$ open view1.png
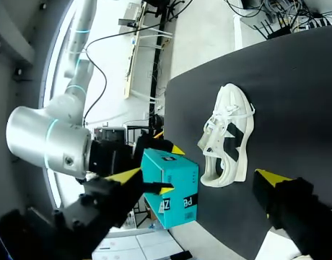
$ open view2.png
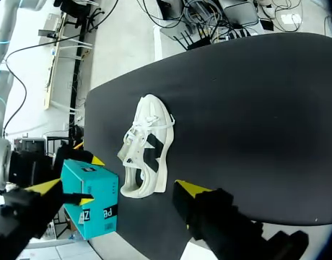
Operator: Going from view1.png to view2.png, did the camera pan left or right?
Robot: Right
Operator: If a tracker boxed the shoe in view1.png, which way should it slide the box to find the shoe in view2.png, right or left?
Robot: Left
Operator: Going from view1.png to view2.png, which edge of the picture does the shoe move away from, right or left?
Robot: Right
